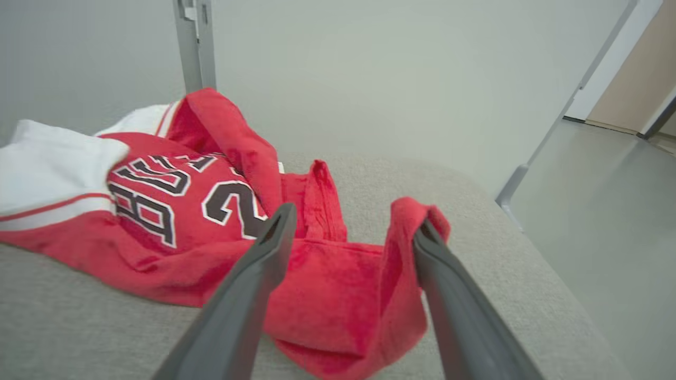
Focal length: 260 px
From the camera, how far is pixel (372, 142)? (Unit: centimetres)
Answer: About 75.4 cm.
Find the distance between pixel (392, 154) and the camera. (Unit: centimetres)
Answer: About 78.2 cm.
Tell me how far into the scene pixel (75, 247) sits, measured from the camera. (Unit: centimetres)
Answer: About 16.9 cm.
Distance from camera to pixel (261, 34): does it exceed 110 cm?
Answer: No.
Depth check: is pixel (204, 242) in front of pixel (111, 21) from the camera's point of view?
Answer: Yes.
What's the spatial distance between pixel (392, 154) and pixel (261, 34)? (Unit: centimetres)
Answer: About 46.3 cm.
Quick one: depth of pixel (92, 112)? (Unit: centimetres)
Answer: About 64.7 cm.
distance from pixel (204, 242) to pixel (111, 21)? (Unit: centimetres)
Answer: About 66.3 cm.
